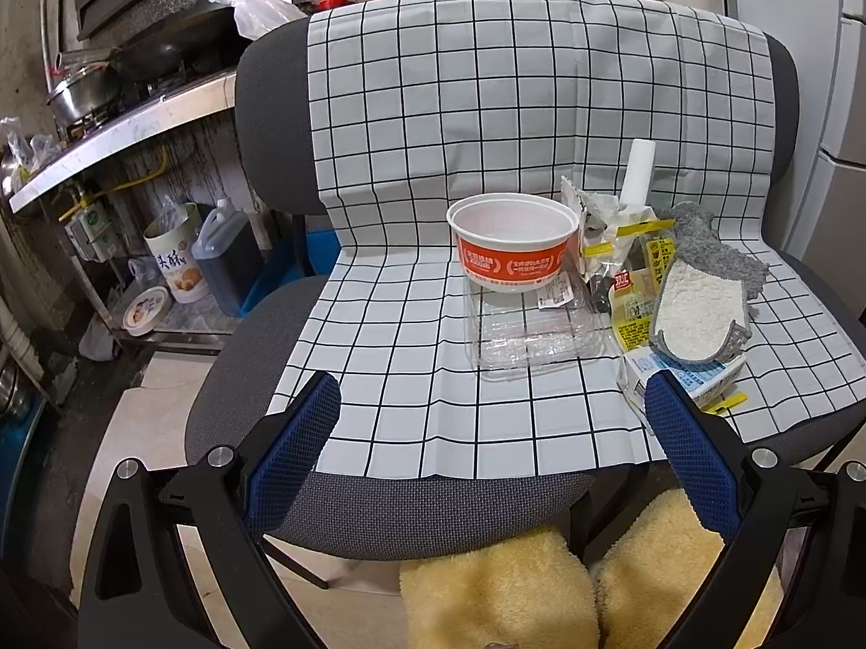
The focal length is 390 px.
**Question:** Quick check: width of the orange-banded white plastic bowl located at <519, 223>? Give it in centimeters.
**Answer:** 11.4 cm wide.

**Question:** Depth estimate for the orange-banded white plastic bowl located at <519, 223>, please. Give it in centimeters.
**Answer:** Approximately 47.2 cm.

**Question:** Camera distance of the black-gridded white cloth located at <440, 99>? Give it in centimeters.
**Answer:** That's 42.9 cm.

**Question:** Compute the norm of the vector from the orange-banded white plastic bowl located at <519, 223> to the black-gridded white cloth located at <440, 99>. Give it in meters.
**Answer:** Close to 0.182 m.

